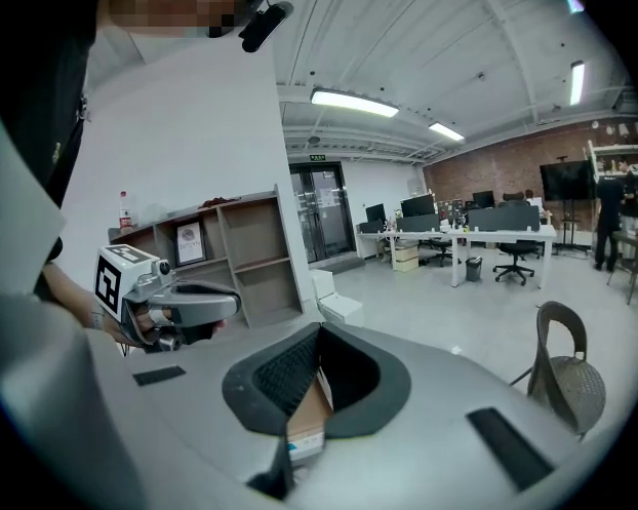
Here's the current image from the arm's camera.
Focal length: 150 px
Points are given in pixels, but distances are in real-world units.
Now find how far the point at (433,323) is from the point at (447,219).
1.44 m
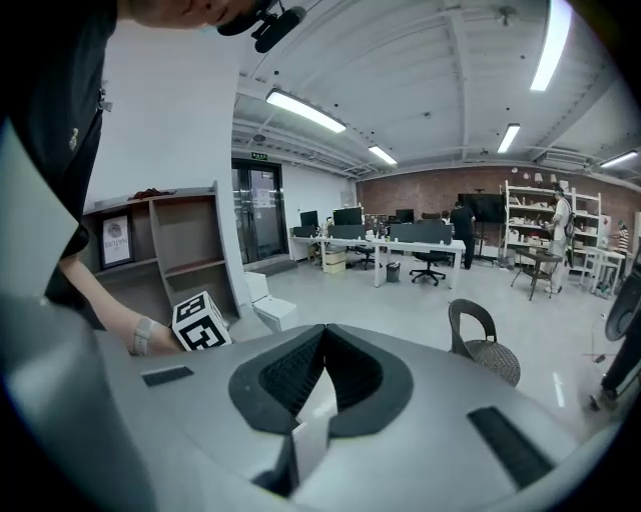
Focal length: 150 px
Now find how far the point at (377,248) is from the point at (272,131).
2.73 m
